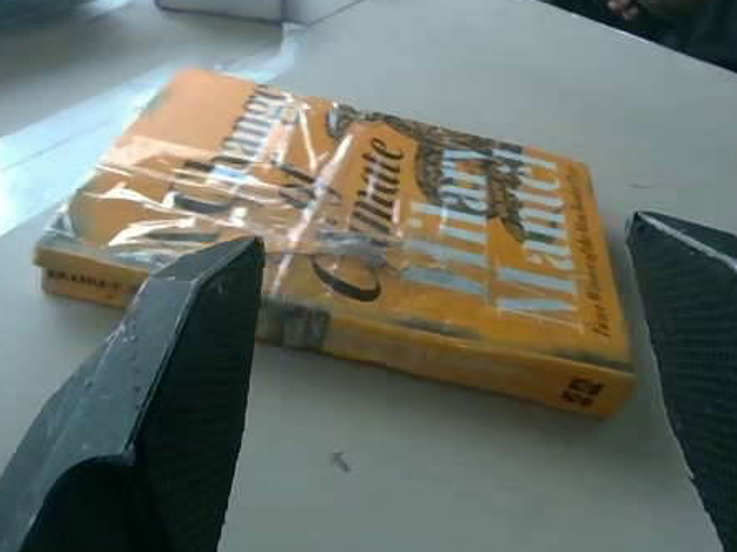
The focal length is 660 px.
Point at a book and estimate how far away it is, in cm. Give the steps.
Location: (432, 252)
Opposite edges: (92, 173), (617, 295)
Span in the image = √((617 − 92)² + (295 − 173)²) = 539 px
Physical span ≈ 22.3 cm
Depth = focal length × physical span / span in the image = 660 × 22.3 / 539 = 27.3 cm
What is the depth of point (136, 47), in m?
0.418
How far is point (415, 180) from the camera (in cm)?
31.7
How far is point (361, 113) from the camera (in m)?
0.355
